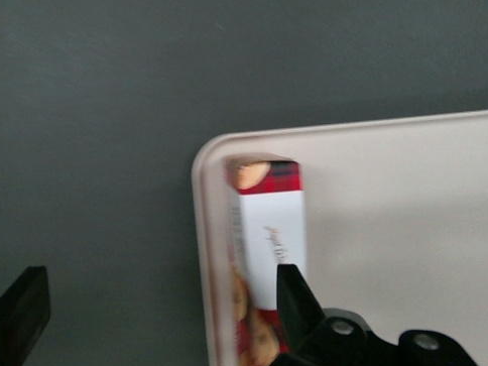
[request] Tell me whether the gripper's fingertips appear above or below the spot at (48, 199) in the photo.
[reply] below
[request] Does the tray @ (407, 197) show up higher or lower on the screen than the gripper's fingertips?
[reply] higher
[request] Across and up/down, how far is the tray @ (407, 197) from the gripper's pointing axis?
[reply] 21.1 cm right, 2.9 cm down
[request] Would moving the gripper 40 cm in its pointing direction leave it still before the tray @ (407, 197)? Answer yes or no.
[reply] no
